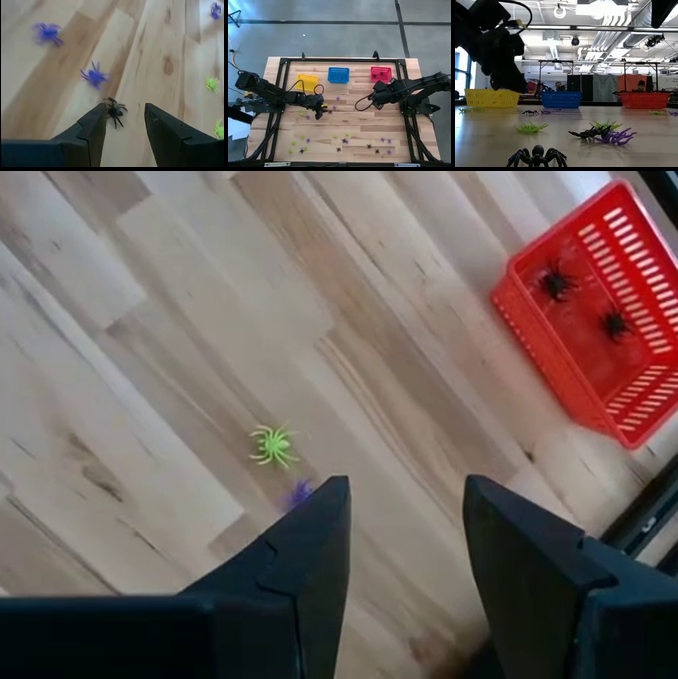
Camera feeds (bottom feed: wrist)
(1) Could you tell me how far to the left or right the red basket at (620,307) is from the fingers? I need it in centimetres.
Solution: 19.1 cm right
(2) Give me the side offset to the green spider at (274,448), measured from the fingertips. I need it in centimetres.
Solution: 7.4 cm left
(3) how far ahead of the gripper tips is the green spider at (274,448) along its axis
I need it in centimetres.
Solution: About 19.6 cm
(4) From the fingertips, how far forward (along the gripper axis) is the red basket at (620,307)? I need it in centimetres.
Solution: About 29.2 cm
